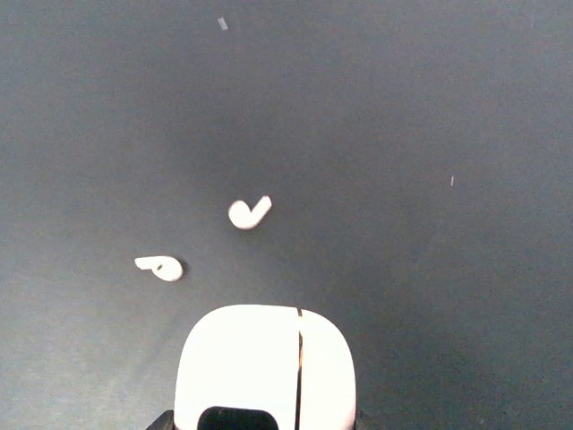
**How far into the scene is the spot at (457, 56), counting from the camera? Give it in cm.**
The depth is 34.5 cm.

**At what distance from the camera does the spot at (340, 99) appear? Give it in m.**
Depth: 0.321 m.

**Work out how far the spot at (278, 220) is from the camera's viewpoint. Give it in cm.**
27.1 cm or so.

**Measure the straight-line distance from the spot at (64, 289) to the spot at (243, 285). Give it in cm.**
I'd say 11.9 cm.

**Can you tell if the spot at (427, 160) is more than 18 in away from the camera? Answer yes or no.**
no

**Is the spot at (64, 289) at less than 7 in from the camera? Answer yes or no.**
no

